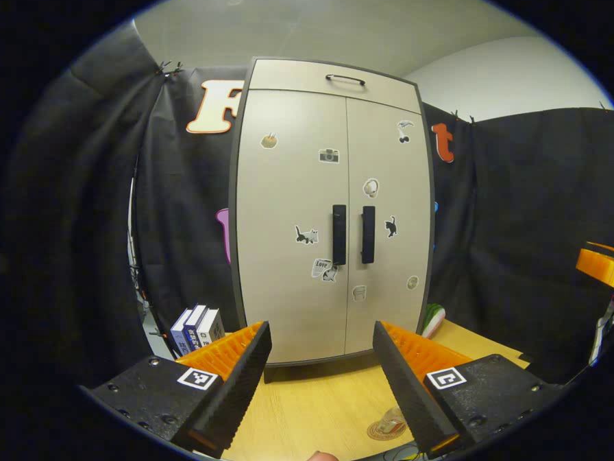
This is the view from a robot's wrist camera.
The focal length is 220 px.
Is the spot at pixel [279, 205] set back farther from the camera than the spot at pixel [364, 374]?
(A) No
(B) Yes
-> (A)
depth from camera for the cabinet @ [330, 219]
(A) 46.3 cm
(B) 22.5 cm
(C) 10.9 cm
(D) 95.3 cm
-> (A)
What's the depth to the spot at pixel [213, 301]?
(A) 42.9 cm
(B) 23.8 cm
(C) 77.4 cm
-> (C)
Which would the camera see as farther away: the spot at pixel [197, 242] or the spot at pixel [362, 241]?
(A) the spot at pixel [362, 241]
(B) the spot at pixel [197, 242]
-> (B)
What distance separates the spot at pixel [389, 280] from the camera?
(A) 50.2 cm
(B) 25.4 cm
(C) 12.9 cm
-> (A)
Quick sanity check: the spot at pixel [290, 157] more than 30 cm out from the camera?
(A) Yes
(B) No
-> (A)
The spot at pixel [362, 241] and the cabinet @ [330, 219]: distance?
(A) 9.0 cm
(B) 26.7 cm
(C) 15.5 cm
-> (A)
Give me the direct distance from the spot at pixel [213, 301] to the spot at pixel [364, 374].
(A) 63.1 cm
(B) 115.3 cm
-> (A)
